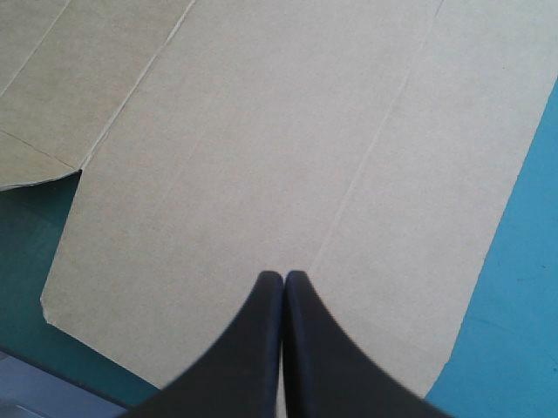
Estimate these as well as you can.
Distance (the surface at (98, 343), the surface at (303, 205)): 0.166m
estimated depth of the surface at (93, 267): 0.302m
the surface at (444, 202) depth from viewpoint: 0.302m
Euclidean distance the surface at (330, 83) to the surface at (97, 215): 0.199m
